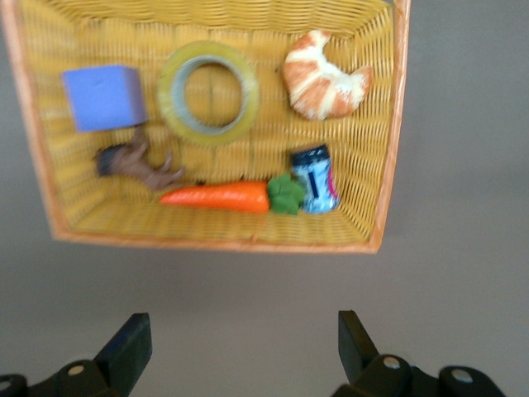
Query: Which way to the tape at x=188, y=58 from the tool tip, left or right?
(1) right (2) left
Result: (2)
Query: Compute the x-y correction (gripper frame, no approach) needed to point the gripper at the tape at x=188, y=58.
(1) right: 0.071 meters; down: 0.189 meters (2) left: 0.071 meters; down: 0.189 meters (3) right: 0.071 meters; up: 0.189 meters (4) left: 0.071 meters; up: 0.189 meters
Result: (4)
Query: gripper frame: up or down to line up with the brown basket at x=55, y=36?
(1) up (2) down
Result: (1)
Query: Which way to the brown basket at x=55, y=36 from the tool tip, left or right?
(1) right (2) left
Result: (2)
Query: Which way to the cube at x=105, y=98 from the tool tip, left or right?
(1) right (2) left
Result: (2)
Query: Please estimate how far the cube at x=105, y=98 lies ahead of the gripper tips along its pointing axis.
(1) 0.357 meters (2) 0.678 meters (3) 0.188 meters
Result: (3)
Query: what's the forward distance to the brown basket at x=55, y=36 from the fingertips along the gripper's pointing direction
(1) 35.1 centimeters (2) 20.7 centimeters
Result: (2)
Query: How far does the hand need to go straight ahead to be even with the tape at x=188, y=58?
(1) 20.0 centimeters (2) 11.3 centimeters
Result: (1)
